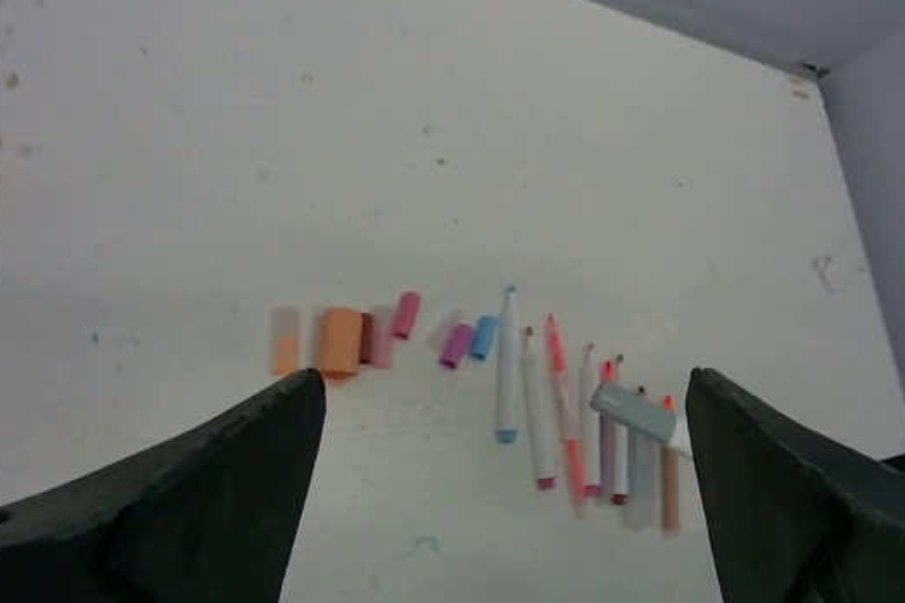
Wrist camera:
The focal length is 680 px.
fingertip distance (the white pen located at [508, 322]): 333 mm
